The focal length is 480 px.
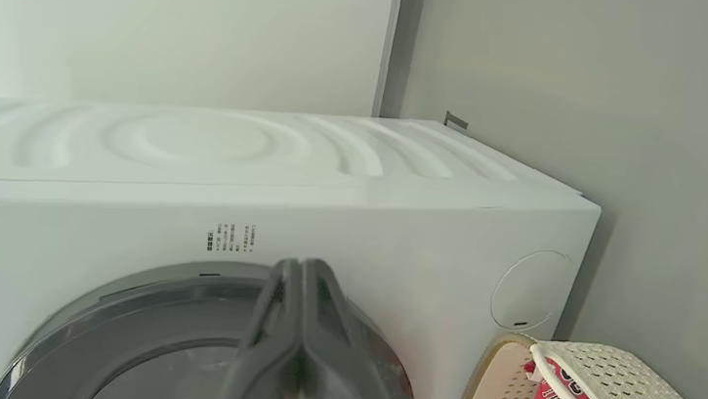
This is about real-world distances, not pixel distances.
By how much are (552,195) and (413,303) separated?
0.614 feet

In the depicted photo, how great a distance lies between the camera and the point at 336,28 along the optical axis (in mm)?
1023

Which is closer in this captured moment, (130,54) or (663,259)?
(663,259)

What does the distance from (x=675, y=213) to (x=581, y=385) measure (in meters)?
0.202

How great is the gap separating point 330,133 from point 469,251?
24.9cm

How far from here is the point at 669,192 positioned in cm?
51.4

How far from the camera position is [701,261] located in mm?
480

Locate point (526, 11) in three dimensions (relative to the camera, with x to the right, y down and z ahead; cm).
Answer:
(24.0, -26.2, 75.1)

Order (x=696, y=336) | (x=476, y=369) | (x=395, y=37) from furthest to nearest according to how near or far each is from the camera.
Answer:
1. (x=395, y=37)
2. (x=476, y=369)
3. (x=696, y=336)

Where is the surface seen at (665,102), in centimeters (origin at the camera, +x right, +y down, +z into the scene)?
(30.6, -9.4, 52.9)

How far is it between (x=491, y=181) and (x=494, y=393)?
9.93 inches

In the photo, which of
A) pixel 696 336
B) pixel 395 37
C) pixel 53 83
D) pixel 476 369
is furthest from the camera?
pixel 395 37

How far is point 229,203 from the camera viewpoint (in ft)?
1.351

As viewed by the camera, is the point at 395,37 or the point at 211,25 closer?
the point at 211,25

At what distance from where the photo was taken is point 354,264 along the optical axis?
0.475 m

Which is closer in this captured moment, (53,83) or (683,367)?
(683,367)

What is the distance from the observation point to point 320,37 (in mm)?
1019

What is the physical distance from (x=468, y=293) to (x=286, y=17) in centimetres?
69.5

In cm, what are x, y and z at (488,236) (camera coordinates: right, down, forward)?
(13.8, 3.9, 51.9)

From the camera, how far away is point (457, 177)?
56.0 centimetres

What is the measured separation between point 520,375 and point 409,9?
0.809 meters

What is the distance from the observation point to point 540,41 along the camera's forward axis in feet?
2.351

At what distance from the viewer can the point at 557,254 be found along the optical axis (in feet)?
1.805
